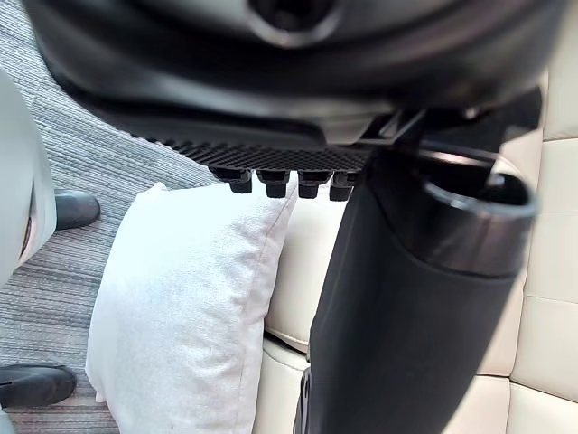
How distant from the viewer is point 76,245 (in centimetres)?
48.9

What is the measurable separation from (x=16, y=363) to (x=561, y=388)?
1067mm

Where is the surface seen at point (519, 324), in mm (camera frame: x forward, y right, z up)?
(535, 441, -185)

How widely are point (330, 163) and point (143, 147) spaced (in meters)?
0.590

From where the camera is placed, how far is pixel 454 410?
0.063 m

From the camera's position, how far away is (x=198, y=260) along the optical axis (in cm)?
28.3

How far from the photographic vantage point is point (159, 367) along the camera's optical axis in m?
0.281

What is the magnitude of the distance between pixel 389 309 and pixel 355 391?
0.024m

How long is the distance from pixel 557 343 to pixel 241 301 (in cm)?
73.6

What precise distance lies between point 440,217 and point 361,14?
0.033m

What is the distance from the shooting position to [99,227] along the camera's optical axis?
0.507 m

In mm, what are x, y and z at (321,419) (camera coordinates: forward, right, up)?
(74, 6, -52)

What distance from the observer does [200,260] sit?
28.2 cm

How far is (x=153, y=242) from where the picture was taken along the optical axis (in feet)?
1.097

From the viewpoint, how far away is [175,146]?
69 millimetres

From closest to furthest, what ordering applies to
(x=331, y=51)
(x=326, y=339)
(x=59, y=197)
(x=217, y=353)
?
(x=331, y=51) < (x=326, y=339) < (x=217, y=353) < (x=59, y=197)

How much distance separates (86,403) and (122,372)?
301mm

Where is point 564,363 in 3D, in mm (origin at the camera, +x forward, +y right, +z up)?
(576, 583, -290)

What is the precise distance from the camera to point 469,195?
5.1cm

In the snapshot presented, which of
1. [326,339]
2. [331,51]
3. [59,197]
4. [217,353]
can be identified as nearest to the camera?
[331,51]

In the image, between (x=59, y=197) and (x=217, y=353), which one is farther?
(x=59, y=197)

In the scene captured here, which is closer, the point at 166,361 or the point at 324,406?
the point at 324,406

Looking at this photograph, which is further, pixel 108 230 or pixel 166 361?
pixel 108 230
